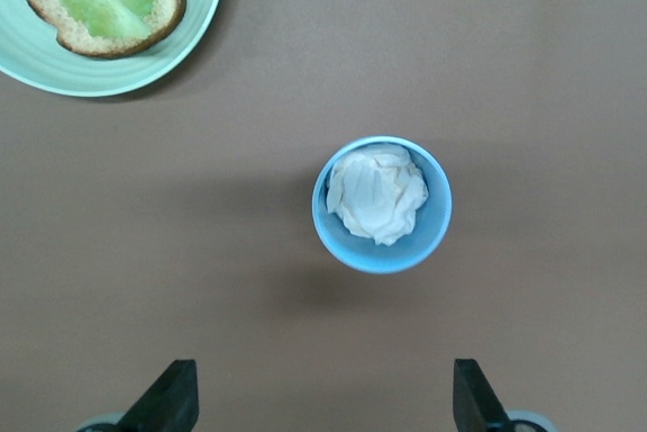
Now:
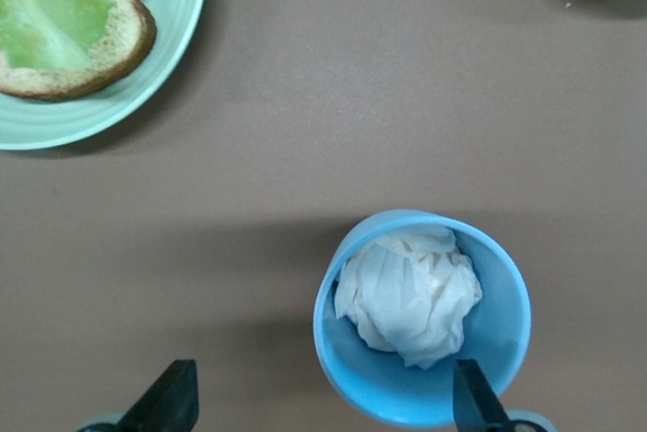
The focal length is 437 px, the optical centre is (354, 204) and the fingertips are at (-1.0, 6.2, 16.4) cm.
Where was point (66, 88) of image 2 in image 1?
[123, 49]
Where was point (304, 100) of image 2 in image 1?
[302, 55]
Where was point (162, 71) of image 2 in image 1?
[195, 34]
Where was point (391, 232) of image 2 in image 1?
[365, 152]
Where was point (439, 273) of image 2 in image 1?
[401, 182]
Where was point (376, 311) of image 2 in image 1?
[356, 208]
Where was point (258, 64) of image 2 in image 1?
[266, 27]
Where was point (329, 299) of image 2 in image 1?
[322, 200]
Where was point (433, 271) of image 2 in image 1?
[396, 181]
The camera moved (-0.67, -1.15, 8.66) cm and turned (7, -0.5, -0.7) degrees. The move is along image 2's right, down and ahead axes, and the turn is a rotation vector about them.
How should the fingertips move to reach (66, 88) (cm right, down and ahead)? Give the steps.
In image 1: (123, 49)
Lens distortion: small
Corrected for the turn = (123, 49) rotated by (-7, 0.5, 0.7) degrees = (137, 105)
Parallax in x = 137 − 66 = 71 px
Pixels from centre = 137 − 354 = -217 px
Depth = (focal length × move right − pixels from centre × move ahead) ÷ parallax = (437 × (-0.67) − (-217) × 8.66) ÷ 71 = (-292.79 − (-1879.22)) ÷ 71 = 1586.43 ÷ 71 = 22.3 cm
Right of the camera = (x − centre x) × depth ÷ focal length = (66 − 354) × 22.3 ÷ 437 = -14.7 cm
Down from the camera = (y − centre y) × depth ÷ focal length = (88 − 204) × 22.3 ÷ 437 = -5.9 cm
Offset = (right, down, depth) − fingertips = (-14.7, -5.9, 22.3) − (-1.0, 6.2, 16.4) = (-13.7, -12.1, 5.9) cm
Would closing now pinch that exact spot? no
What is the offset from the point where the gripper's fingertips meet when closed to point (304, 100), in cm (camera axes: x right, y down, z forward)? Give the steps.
In image 1: (302, 55)
Lens distortion: small
Corrected for the turn = (302, 55) rotated by (-7, 0.5, 0.7) degrees = (309, 112)
Parallax in y = 112 − 100 = 12 px
Pixels from centre = 112 − 204 = -92 px
Depth = (focal length × move down − pixels from centre × move ahead) ÷ parallax = (437 × (-1.15) − (-92) × 8.66) ÷ 12 = (-502.55 − (-796.72)) ÷ 12 = 294.17 ÷ 12 = 24.5 cm
Right of the camera = (x − centre x) × depth ÷ focal length = (304 − 354) × 24.5 ÷ 437 = -2.8 cm
Down from the camera = (y − centre y) × depth ÷ focal length = (100 − 204) × 24.5 ÷ 437 = -5.8 cm
Offset = (right, down, depth) − fingertips = (-2.8, -5.8, 24.5) − (-1.0, 6.2, 16.4) = (-1.8, -12.0, 8.1) cm
Would closing now pinch that exact spot? no
